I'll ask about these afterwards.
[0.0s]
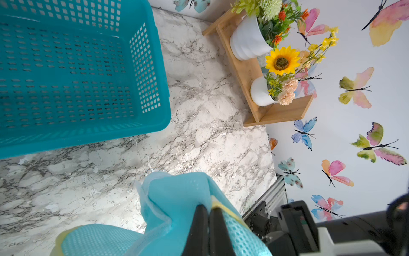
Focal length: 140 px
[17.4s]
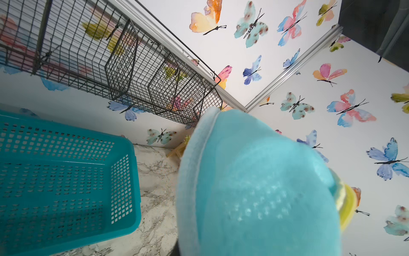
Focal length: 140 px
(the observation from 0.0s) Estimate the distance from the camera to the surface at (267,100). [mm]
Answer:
roughly 490 mm
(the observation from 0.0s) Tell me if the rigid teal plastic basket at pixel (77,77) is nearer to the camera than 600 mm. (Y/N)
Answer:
Y
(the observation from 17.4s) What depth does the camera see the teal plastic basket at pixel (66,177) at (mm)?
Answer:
roughly 381 mm
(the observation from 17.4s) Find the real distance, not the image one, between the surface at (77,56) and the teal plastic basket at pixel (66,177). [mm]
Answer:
roughly 291 mm
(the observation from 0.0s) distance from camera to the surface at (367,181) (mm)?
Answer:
roughly 531 mm
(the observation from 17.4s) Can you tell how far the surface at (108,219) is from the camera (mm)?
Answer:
roughly 392 mm
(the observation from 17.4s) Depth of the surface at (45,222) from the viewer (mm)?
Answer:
roughly 311 mm
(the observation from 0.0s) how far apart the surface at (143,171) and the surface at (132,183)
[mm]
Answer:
roughly 33 mm
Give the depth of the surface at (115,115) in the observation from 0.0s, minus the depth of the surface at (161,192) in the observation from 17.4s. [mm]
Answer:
-248 mm
